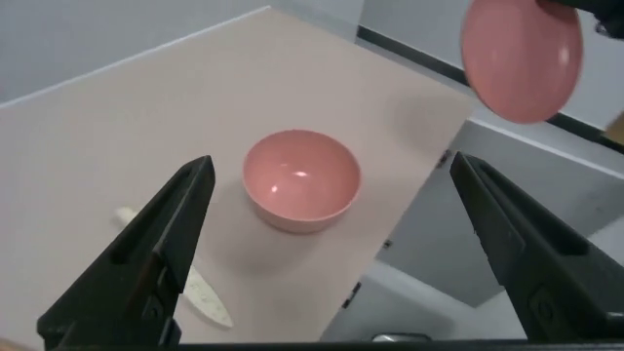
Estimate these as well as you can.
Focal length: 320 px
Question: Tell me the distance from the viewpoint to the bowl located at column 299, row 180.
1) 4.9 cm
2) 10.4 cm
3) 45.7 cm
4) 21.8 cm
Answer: 3

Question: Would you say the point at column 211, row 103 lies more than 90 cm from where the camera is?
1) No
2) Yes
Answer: 1

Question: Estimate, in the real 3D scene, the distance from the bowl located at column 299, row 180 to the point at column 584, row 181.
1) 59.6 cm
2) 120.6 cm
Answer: 1

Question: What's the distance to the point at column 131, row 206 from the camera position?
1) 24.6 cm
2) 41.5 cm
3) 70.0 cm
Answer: 2

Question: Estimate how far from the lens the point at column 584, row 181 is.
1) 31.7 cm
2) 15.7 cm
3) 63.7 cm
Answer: 3

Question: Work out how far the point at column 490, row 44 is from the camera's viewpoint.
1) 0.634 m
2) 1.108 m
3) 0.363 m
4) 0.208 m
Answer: 3

